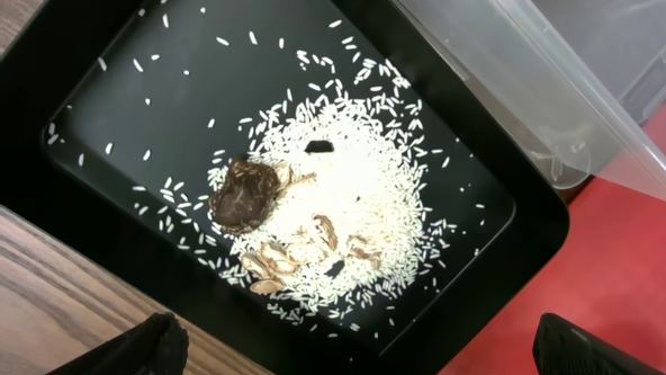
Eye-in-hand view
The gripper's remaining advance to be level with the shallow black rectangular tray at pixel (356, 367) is 11.2cm.
